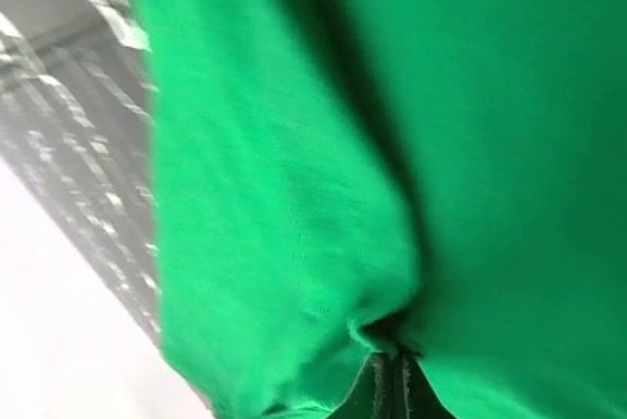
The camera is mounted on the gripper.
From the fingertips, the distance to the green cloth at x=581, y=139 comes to 77 millimetres.
